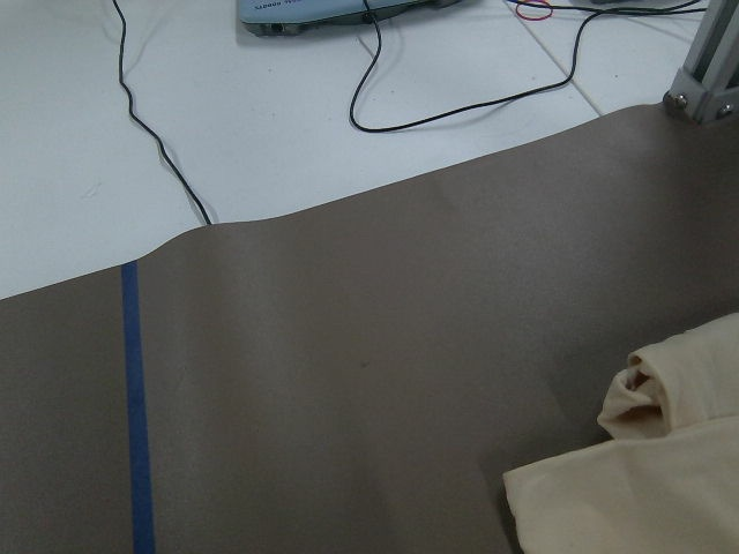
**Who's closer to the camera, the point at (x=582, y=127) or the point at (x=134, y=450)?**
the point at (x=134, y=450)

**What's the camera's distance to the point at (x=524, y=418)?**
around 255 mm

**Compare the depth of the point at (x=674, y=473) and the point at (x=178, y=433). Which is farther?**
the point at (x=178, y=433)

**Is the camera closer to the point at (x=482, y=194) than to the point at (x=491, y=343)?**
no

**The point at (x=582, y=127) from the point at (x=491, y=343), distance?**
around 171 mm

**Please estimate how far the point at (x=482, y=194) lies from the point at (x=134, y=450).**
around 242 mm

